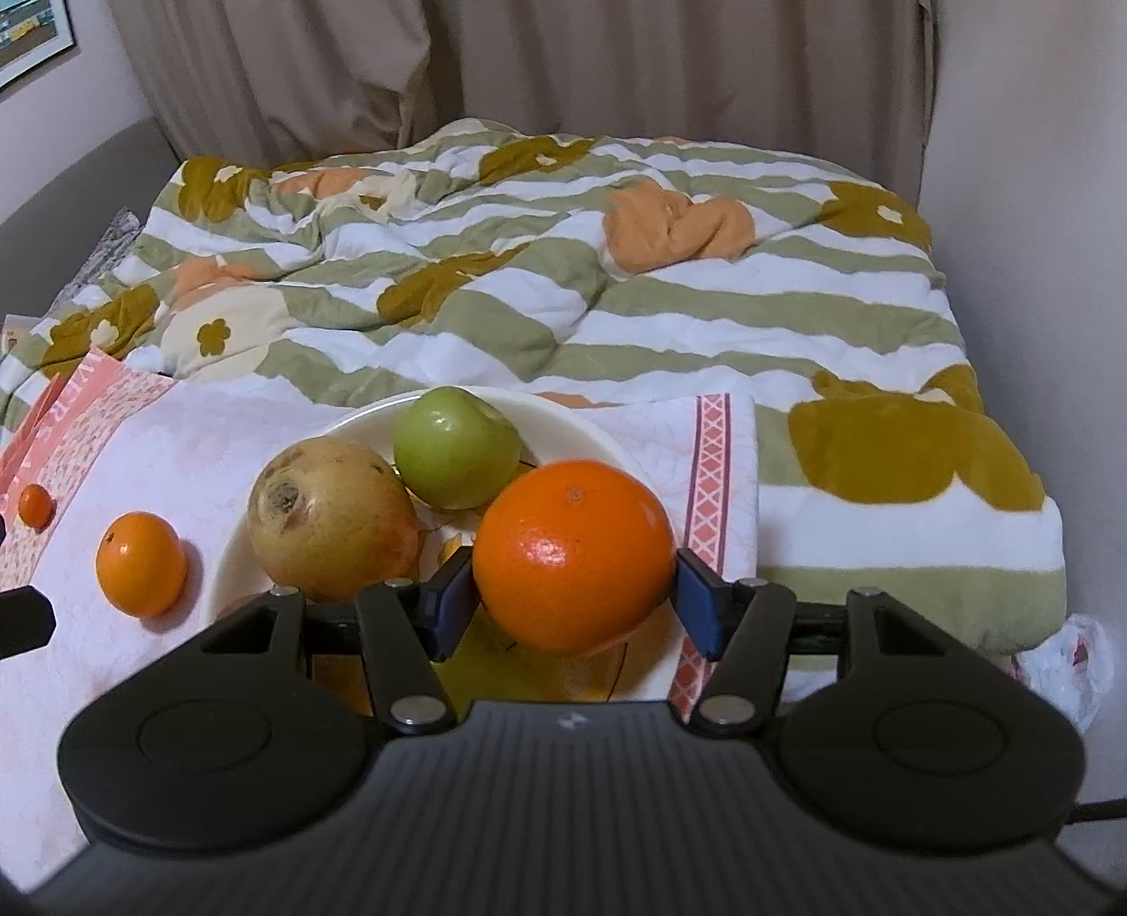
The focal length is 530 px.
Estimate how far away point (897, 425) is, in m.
0.348
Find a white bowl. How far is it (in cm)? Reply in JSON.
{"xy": [557, 434], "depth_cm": 22.7}
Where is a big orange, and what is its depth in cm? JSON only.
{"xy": [573, 548], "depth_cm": 11.6}
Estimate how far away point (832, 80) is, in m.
0.883
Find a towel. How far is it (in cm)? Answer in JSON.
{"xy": [123, 440], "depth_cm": 31.1}
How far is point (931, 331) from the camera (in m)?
0.513
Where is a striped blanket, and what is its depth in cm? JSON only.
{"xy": [456, 258], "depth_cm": 72.4}
